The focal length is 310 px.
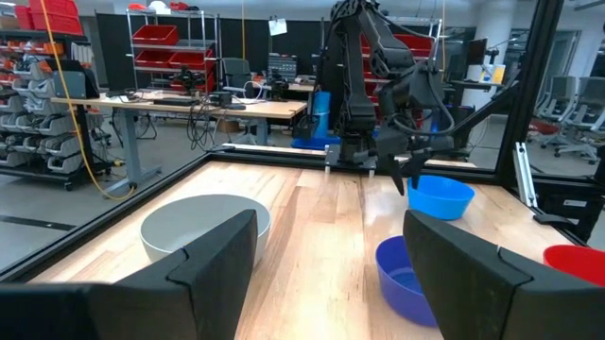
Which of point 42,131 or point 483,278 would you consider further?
point 42,131

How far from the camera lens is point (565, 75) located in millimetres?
4146

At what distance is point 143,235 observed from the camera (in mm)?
349

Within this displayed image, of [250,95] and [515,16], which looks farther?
[515,16]

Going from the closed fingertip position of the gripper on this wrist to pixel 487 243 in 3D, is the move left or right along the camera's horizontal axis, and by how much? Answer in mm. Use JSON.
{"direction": "right", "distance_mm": 36}

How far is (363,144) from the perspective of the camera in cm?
75.4

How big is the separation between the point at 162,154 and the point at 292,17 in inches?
89.05

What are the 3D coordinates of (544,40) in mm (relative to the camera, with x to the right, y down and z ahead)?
(486, -270, 615)

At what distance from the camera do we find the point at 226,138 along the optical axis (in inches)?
141.36

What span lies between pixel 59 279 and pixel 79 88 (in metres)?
2.63

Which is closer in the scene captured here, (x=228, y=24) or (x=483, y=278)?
(x=483, y=278)

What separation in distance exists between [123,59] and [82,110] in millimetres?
1537

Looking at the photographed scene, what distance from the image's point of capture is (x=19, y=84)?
243.0cm

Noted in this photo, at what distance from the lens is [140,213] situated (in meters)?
0.51

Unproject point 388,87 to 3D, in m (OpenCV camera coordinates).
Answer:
(0.151, -0.155, 0.555)

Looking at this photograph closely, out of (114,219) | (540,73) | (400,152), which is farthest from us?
(540,73)

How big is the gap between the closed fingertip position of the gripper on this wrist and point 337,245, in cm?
35.6

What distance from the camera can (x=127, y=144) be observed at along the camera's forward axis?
8.717ft

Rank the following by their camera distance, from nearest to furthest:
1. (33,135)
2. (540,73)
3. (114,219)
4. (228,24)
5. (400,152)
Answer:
(114,219), (400,152), (540,73), (33,135), (228,24)

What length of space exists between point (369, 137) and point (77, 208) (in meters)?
2.49

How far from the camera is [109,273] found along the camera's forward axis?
368 millimetres

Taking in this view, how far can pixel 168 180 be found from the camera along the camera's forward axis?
0.63 meters

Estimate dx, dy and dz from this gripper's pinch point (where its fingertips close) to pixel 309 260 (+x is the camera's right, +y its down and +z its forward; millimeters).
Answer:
(-4, 99, 304)

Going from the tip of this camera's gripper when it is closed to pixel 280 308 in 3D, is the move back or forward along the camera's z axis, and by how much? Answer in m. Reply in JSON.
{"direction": "forward", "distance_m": 0.220}

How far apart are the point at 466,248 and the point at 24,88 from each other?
3305 millimetres

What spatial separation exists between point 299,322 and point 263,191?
34.7cm

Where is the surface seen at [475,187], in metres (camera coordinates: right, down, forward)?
(0.393, 0.034, 0.704)
